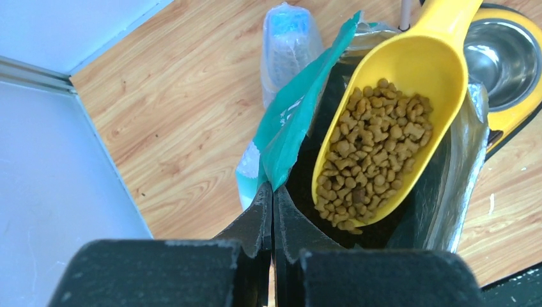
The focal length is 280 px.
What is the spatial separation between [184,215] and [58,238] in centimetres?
19.2

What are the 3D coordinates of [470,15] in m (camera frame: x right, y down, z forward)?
(0.094, -0.069, 0.132)

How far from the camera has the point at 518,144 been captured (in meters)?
0.43

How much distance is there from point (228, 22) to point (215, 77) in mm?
101

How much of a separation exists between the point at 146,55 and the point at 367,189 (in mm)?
523

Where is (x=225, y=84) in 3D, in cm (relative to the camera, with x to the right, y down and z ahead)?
(-9.1, -13.2, 50.5)

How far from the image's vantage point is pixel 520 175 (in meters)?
0.43

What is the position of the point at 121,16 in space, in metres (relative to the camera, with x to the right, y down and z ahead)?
(-0.293, -0.265, 0.517)

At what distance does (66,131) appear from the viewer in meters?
0.53

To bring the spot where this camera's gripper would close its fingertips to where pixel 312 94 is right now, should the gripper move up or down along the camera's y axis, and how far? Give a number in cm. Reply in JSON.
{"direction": "up", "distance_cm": 4.9}

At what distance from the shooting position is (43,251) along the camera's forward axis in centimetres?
39.0

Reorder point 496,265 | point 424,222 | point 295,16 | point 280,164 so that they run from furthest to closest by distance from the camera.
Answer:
point 496,265
point 295,16
point 424,222
point 280,164

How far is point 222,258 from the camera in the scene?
3.3 cm

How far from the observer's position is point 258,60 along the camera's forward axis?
496mm

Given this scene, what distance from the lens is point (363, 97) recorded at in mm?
164

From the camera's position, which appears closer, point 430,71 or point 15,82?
point 430,71

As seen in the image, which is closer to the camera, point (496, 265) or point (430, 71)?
point (430, 71)

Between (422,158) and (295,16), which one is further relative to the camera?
(295,16)

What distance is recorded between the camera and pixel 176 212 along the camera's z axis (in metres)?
0.53

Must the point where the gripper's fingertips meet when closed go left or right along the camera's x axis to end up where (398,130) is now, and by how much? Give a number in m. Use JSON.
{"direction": "right", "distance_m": 0.071}

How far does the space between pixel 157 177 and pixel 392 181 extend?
477mm

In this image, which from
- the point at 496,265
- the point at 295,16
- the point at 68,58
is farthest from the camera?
the point at 68,58

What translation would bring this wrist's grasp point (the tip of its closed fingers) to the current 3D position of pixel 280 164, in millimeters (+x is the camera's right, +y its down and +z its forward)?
(4, -13, -13)

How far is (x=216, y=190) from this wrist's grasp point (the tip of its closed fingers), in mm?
382

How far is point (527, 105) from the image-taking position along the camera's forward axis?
38.8 cm

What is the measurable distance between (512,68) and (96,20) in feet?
2.28

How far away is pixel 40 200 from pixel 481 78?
2.327 ft
